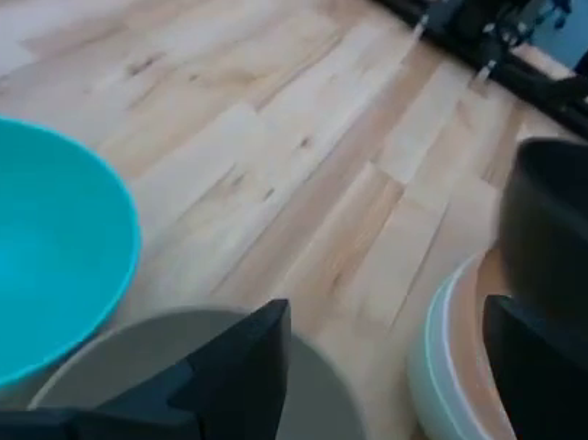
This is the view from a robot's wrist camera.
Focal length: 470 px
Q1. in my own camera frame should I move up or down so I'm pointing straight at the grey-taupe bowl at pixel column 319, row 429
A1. Down.

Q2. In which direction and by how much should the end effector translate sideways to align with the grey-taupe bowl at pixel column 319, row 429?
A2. Left: 2.2 cm.

